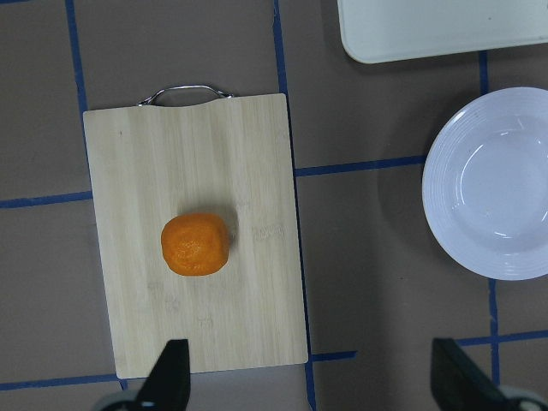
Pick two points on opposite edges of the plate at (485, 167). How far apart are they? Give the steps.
True size ≈ 20.7 cm
Edge pixels: (485, 95), (485, 276)
Size in pixels = 276 - 95 = 181 px
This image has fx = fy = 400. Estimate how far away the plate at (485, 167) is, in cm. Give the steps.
Depth = focal length × true size / size in pixels = 400 × 20.7 / 181 = 45.7 cm
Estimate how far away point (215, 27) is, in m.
0.471
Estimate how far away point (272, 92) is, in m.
0.478
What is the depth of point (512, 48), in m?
0.470
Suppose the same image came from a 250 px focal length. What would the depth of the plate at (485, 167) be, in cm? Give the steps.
Depth = focal length × true size / size in pixels = 250 × 20.7 / 181 = 28.6 cm
